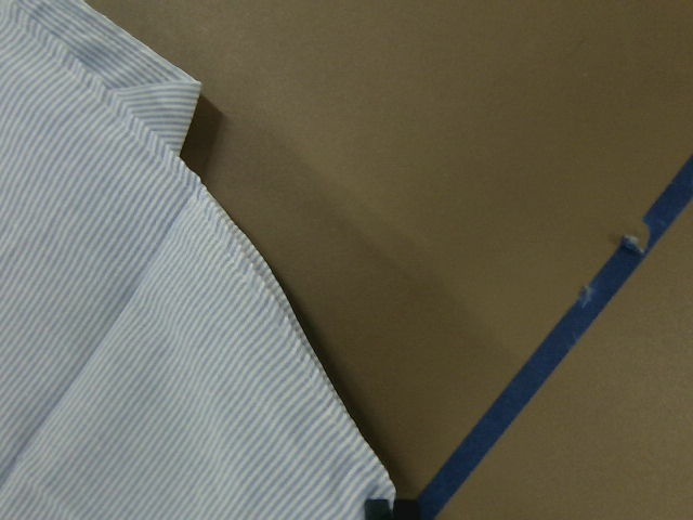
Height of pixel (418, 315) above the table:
0.0 cm.
